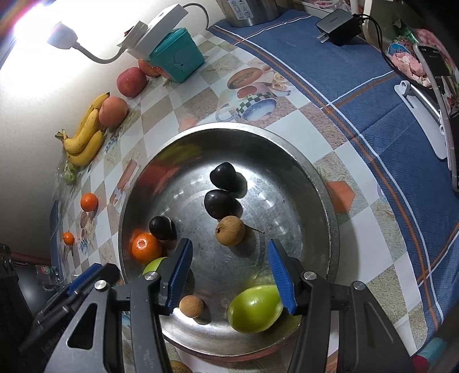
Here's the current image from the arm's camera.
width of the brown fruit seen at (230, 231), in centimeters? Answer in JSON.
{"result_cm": 2.4}
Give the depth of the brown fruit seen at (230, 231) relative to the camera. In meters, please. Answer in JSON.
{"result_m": 0.143}
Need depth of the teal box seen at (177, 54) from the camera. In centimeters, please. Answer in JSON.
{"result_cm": 20.7}
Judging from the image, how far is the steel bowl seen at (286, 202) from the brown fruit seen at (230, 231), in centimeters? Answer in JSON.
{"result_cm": 5.6}
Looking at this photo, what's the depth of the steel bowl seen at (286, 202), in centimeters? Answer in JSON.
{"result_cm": 15.1}
